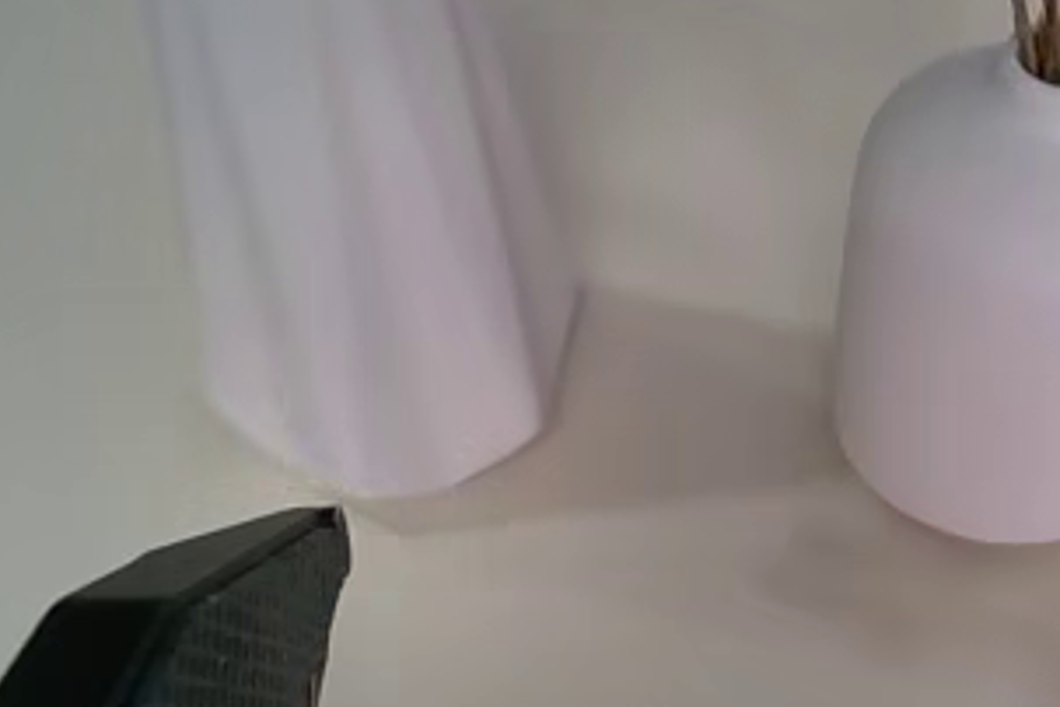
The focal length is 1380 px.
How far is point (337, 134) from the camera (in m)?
0.220
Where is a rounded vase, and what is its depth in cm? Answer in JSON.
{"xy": [1037, 281], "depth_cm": 22.0}
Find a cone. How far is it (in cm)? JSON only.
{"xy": [334, 141], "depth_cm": 22.1}
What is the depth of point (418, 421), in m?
0.264
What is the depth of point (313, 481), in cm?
28.5
